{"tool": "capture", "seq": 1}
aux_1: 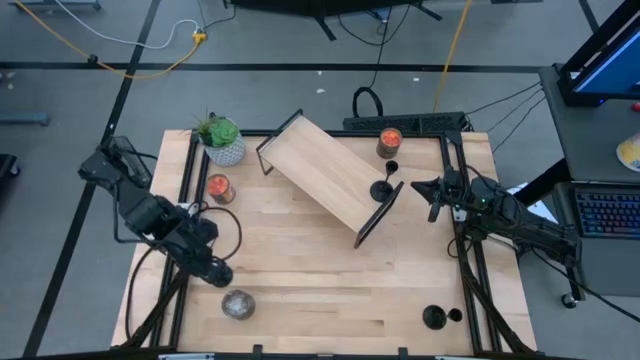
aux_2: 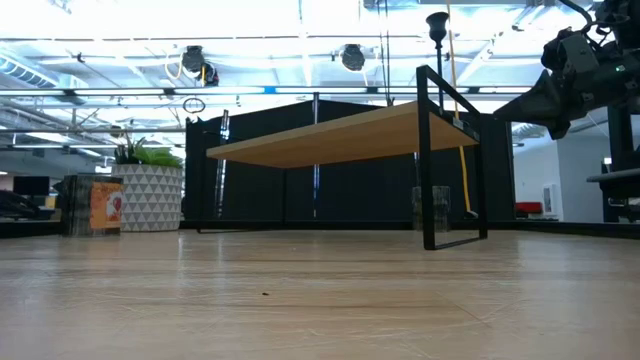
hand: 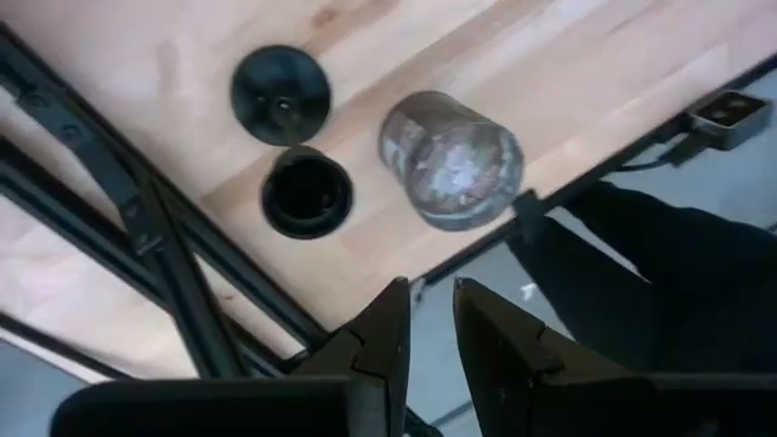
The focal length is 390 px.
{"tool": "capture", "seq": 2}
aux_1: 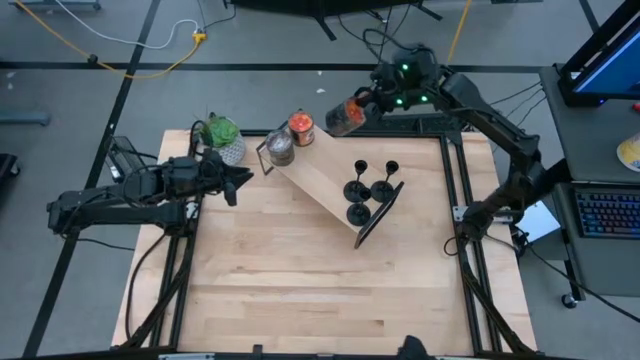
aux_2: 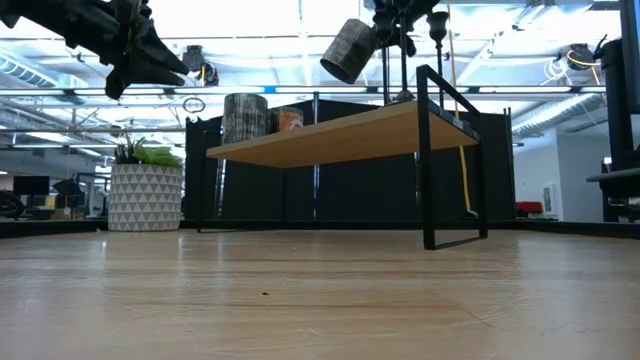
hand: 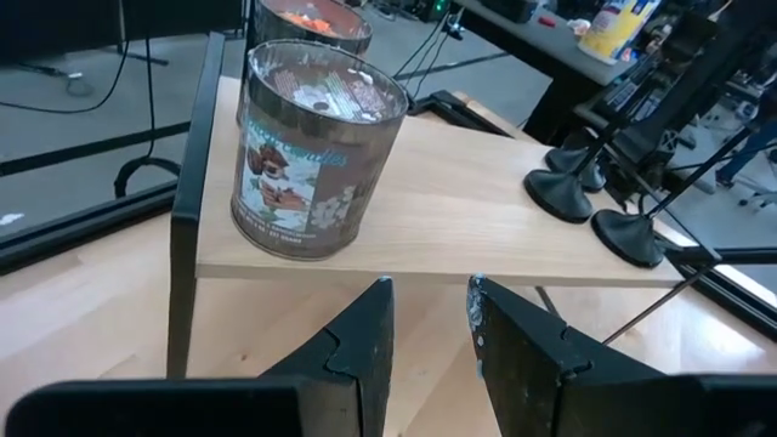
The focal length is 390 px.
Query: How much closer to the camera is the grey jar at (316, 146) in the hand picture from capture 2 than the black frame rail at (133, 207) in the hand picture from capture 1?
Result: 9.2 cm.
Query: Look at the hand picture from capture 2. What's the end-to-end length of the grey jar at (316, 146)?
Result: About 11.5 cm.
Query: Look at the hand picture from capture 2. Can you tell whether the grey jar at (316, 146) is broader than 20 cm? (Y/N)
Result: N.
